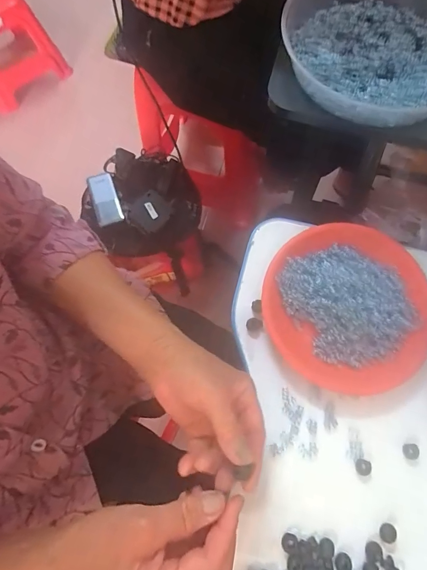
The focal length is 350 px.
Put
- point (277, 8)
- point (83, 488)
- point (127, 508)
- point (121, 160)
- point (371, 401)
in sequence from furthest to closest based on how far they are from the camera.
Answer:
point (121, 160) → point (277, 8) → point (83, 488) → point (371, 401) → point (127, 508)

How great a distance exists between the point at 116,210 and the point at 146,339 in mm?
486

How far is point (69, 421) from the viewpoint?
15.56 inches

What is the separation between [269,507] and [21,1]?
4.982 feet

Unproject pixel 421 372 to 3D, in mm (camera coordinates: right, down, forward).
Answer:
(237, 98, 378)

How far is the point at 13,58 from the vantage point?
1255mm

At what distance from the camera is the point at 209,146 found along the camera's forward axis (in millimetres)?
1186

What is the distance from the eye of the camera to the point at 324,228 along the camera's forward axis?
0.423 meters

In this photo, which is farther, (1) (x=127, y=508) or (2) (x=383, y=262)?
(2) (x=383, y=262)

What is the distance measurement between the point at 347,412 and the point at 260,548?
0.152 m

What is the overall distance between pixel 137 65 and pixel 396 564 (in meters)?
0.854

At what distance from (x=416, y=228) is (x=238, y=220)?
0.674 metres

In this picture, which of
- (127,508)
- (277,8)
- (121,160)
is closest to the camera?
(127,508)

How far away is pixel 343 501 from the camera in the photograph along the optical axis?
35.2cm

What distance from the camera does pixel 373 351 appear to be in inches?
15.03

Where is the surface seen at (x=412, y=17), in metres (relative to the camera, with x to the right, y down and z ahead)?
(0.257, -0.345, 0.404)

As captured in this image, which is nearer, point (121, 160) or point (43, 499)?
point (43, 499)

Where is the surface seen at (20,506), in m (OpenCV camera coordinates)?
(-0.190, 0.222, 0.401)

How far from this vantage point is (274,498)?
0.361m

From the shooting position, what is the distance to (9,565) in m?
0.299

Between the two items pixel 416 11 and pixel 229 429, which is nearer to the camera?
pixel 229 429

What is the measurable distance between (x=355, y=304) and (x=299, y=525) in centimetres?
22.5

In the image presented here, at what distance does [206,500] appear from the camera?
0.289m
